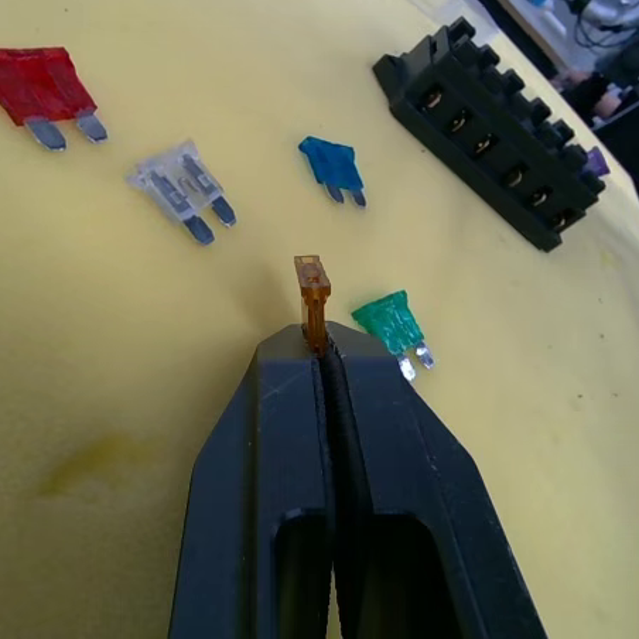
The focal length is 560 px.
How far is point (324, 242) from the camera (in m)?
0.140
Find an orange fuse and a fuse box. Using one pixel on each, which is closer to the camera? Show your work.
Orange fuse: pixel (313, 294), depth ≈ 10.5 cm
Fuse box: pixel (491, 132), depth ≈ 22.5 cm
Comparison: 10.5 < 22.5
Answer: orange fuse
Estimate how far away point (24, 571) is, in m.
0.068
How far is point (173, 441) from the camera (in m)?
0.086
